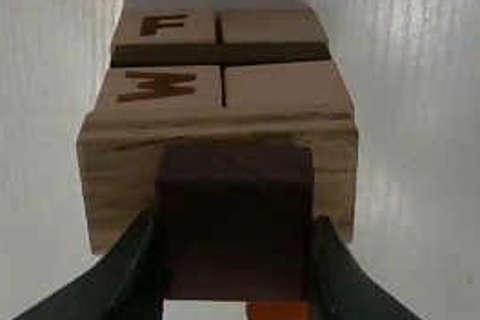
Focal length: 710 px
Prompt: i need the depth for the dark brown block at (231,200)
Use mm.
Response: 133 mm

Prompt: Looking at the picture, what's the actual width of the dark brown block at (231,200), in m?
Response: 0.028 m

